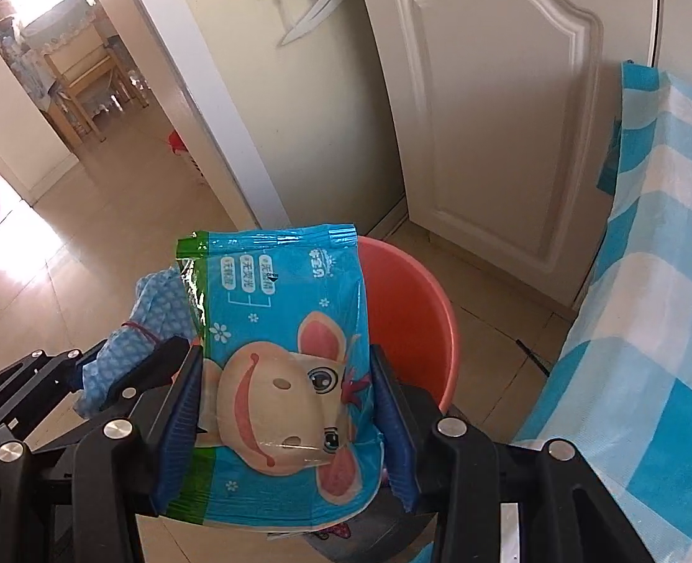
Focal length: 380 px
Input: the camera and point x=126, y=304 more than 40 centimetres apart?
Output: Yes
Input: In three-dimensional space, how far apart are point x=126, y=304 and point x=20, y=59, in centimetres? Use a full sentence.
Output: The straight-line distance between point x=126, y=304 and point x=20, y=59 is 177.0 centimetres.
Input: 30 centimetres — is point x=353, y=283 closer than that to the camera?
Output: Yes
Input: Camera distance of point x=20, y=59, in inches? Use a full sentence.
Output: Point x=20, y=59 is at a depth of 51.0 inches.
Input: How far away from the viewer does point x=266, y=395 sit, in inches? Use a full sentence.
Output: Point x=266, y=395 is at a depth of 4.1 inches.
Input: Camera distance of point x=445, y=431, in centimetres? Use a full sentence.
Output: The camera is separated from point x=445, y=431 by 7.9 centimetres.
